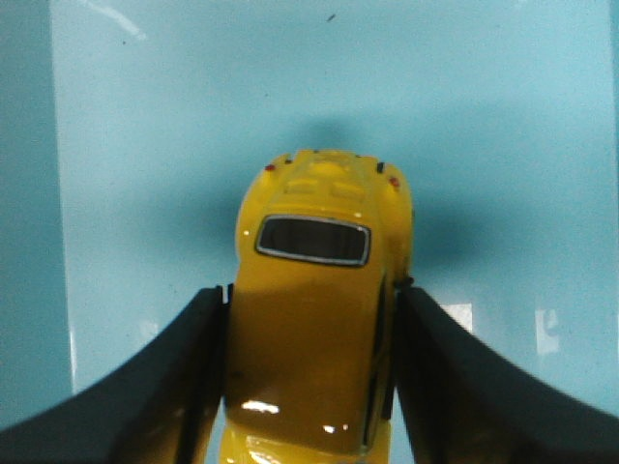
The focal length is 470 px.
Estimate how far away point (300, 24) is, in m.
0.188
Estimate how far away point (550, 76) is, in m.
0.182
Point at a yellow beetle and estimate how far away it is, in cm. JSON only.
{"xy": [325, 222], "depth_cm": 10.7}
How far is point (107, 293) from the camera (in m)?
0.196
